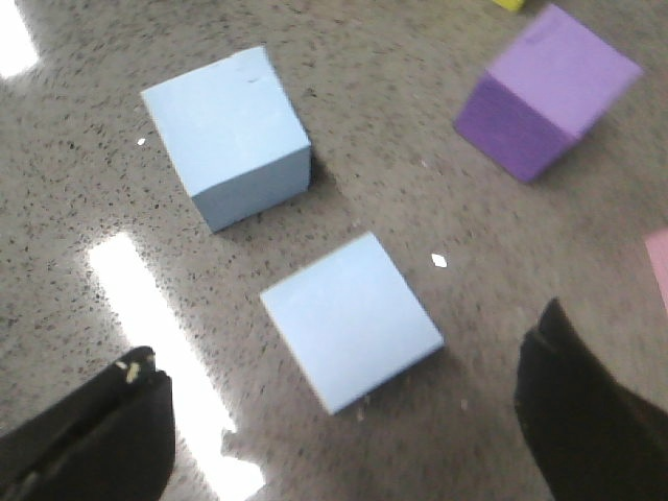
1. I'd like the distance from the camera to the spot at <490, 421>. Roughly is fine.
about 268 mm
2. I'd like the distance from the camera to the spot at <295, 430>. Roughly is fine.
about 261 mm
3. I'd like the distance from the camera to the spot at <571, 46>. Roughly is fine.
about 262 mm
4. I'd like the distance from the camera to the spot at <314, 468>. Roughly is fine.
about 257 mm
